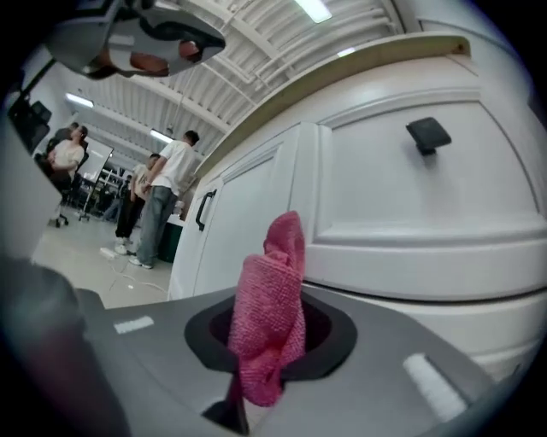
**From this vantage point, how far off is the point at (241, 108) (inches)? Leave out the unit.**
83.3

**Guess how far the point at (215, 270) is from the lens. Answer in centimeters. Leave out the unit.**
21.8

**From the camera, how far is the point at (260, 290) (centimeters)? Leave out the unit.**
6.8

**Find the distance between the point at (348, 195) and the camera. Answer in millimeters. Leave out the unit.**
104

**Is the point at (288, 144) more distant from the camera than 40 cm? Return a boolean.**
False

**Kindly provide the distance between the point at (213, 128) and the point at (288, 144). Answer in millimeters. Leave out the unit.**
3536

